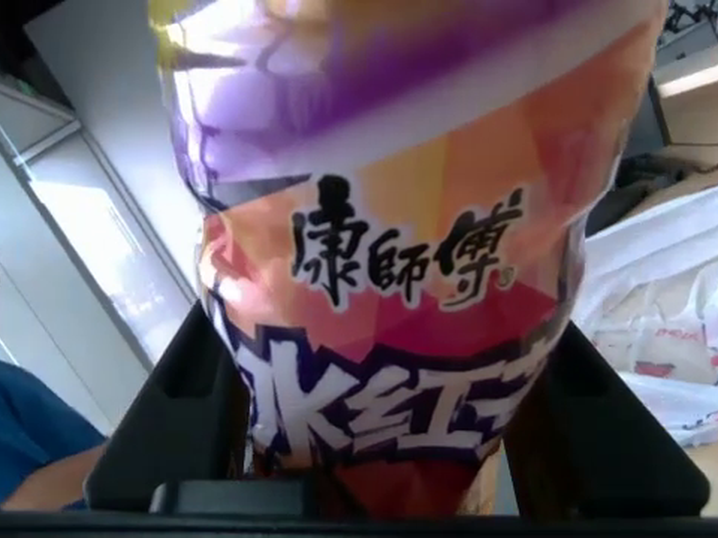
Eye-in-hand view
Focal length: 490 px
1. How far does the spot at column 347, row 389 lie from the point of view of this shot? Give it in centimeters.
~6.8 centimeters.
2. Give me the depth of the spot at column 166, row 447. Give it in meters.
~0.069 meters.
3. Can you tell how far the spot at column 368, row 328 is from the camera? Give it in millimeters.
~63 millimeters.
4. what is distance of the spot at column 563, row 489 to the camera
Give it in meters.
~0.073 meters.
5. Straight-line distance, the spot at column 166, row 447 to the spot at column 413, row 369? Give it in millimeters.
~38 millimeters.
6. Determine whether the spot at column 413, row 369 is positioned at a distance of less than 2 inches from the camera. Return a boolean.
False
